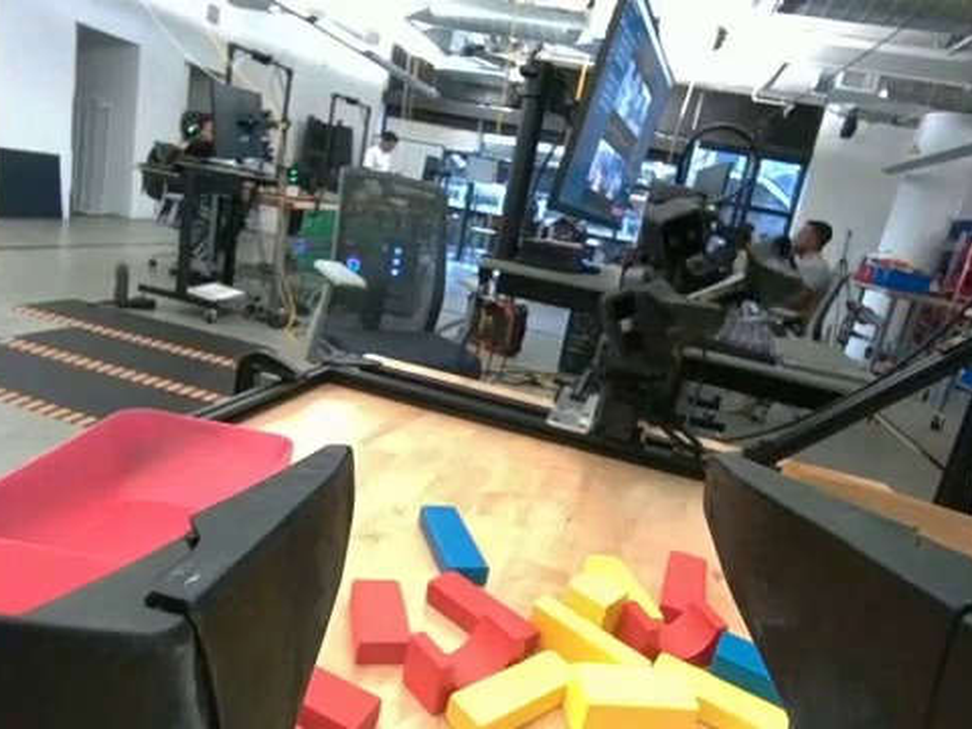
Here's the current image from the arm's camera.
Input: Compared with the yellow block seen at x=519, y=695, does the blue block seen at x=450, y=543 have more room between it and the photo's top edge?
Output: No
Input: If the picture loses rows of pixels from its bottom, does the blue block seen at x=450, y=543 outlast the yellow block seen at x=519, y=695?
Output: Yes
